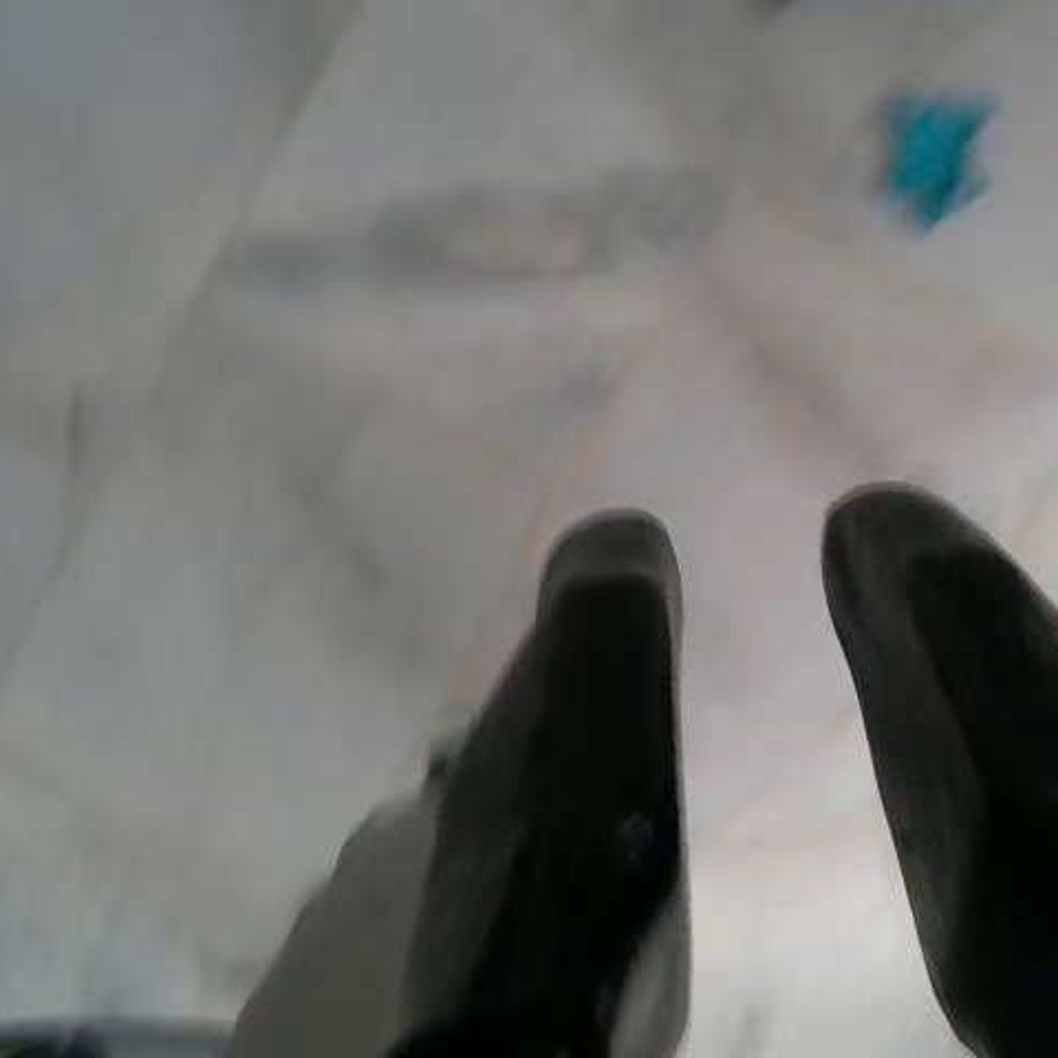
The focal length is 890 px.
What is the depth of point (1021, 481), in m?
0.62
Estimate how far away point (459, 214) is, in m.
0.65
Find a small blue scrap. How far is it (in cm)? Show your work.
Pixel: (929, 150)
Endpoints: (937, 93), (937, 223)
Size in the image = 223 - 93 = 130 px
Real size: about 9.4 cm
Distance from the camera = focal length * real size / size in the image = 890 * 9.4 / 130 = 64.4 cm
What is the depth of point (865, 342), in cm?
62.9
